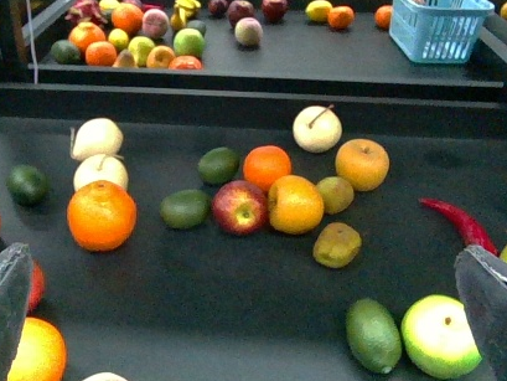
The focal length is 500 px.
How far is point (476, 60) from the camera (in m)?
1.37
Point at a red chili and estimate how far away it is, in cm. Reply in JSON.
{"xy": [459, 222], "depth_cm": 73.2}
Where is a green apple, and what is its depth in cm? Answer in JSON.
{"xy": [441, 336], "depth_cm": 51.9}
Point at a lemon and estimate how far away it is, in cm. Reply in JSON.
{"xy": [36, 367], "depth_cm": 48.4}
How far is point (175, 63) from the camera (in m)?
1.25
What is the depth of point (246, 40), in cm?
148.4
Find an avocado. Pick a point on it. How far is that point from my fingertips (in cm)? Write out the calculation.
Where the fingertips would meet: pixel (238, 263), depth ≈ 10.0 cm
Avocado: pixel (372, 334), depth ≈ 53.6 cm
Forward = object depth - fingertip depth = 53.6 - 10.0 = 43.6 cm
Right of the fingertips ≈ 18.0 cm
Down from the fingertips ≈ 17.6 cm
Distance = √(forward² + right² + down²) = √(43.6² + 18.0² + 17.6²) = 50.3 cm
